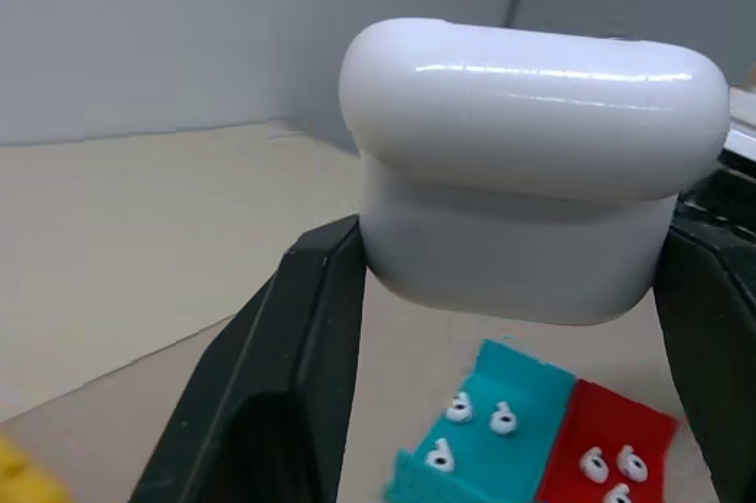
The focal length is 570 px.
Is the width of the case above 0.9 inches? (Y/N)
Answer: Y
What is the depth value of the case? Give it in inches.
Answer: Maybe 3.1 inches.
